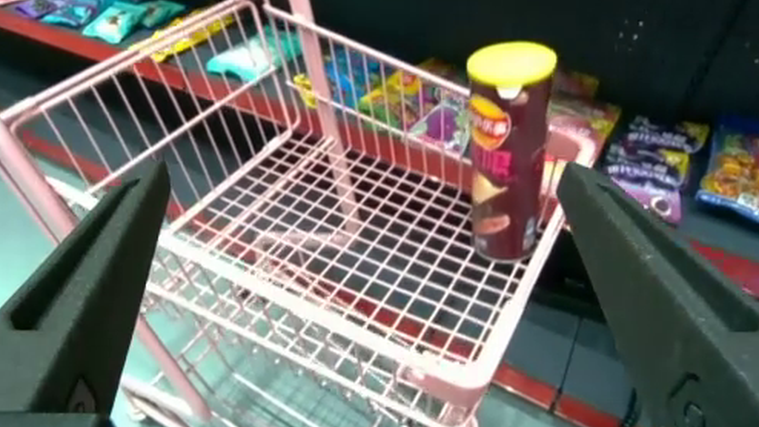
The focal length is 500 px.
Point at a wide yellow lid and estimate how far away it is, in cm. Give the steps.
Pixel: (509, 63)
Opposite edges: (467, 63), (555, 63)
Span in the image = 555 - 467 = 88 px
Physical span ≈ 6.9 cm
Distance = focal length * physical span / span in the image = 500 * 6.9 / 88 = 39.2 cm
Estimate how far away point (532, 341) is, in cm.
102.2
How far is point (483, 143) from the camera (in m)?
0.443
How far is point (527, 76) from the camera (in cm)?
39.5
